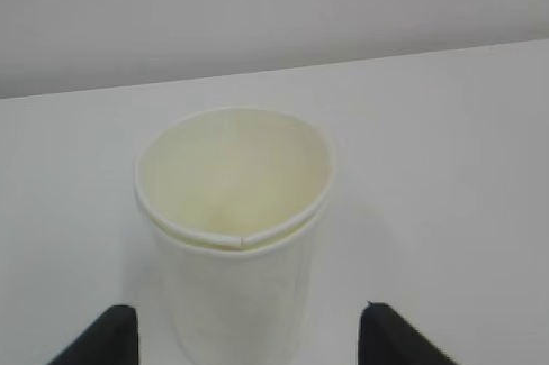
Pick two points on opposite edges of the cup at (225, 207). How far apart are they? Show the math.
Physical size ≈ 10.3 cm
Endpoints: (195, 362), (246, 108)
Size in the image = √((246 − 195)² + (362 − 108)²) = 259 px
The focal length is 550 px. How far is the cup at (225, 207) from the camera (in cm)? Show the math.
Depth = focal length × physical size / size in the image = 550 × 10.3 / 259 = 21.9 cm
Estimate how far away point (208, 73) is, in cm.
44.9
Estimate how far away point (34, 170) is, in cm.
33.4
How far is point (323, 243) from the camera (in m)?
0.279
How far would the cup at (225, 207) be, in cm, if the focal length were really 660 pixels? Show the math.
Depth = focal length × physical size / size in the image = 660 × 10.3 / 259 = 26.2 cm
